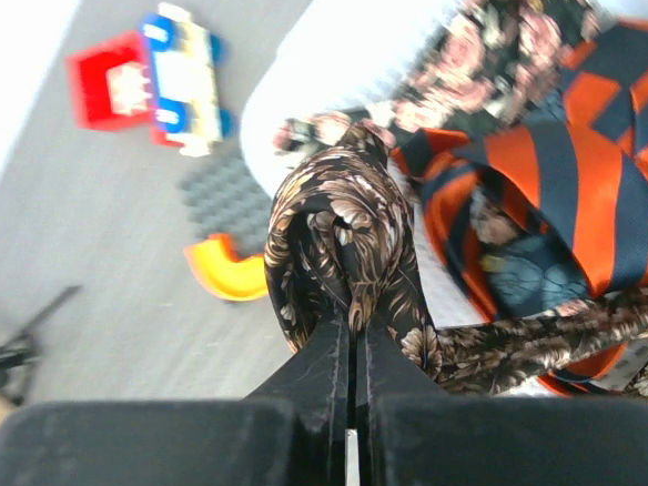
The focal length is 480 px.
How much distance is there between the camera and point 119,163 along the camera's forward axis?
19.64 inches

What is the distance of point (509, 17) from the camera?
27.9 centimetres

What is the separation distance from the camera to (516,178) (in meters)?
0.238

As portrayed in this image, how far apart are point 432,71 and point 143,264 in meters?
0.342

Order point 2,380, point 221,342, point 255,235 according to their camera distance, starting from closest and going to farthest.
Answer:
point 255,235 → point 221,342 → point 2,380

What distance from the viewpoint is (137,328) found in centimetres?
50.9

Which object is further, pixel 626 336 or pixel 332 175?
pixel 626 336

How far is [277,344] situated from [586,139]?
0.304 m

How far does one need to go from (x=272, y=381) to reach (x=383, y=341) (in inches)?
1.19

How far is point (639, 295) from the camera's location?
0.760ft

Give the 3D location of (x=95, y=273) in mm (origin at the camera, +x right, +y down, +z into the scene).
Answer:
(-240, 33, 526)

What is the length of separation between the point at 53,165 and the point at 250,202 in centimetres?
25.4

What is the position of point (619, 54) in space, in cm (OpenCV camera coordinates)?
(17.0, -10.9, 26.4)

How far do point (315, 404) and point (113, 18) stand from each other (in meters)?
0.520

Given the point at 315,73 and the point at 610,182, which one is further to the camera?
the point at 315,73

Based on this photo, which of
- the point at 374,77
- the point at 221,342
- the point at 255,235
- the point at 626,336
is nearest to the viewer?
the point at 626,336

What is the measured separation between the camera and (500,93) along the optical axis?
0.956 ft

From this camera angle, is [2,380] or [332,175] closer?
[332,175]

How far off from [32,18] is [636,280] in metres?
0.583

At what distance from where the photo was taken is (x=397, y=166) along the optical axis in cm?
29.6

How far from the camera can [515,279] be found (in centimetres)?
28.9

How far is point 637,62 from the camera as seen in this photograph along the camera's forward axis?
0.258m

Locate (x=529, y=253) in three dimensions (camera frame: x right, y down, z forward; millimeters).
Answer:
(124, 6, 278)
